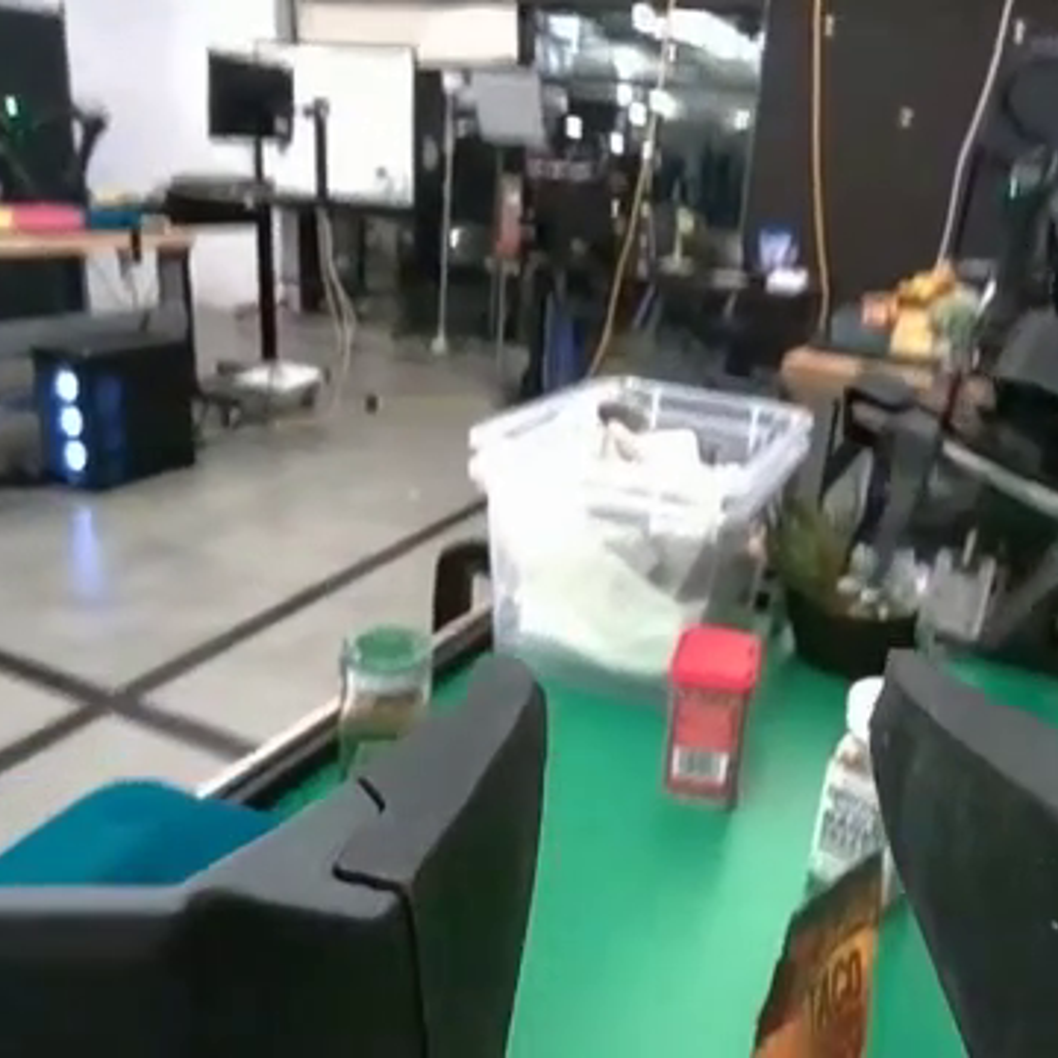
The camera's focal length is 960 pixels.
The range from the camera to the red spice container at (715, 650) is fifty-seven centimetres.
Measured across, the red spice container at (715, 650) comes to four centimetres.
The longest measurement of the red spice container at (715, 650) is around ten centimetres.
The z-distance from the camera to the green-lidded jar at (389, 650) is forty-seven centimetres.
